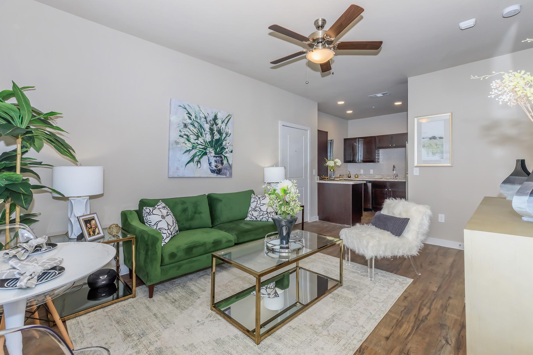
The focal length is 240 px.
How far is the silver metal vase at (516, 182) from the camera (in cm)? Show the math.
Opposite edges: (524, 159), (502, 194)
True span ≈ 31.8 cm
Apparent span = sqrt((524 - 502)^2 + (194 - 159)^2) = 41 px
Depth = focal length * true span / apparent span = 240 * 31.8 / 41 = 186.1 cm
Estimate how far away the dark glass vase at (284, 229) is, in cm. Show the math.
Opposite edges: (280, 215), (281, 244)
True span ≈ 26.8 cm
Apparent span = sqrt((281 - 280)^2 + (244 - 215)^2) = 29 px
Depth = focal length * true span / apparent span = 240 * 26.8 / 29 = 221.8 cm
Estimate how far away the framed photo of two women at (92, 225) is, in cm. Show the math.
Opposite edges: (86, 214), (95, 239)
True span ≈ 24.7 cm
Apparent span = sqrt((95 - 86)^2 + (239 - 214)^2) = 27 px
Depth = focal length * true span / apparent span = 240 * 24.7 / 27 = 219.6 cm
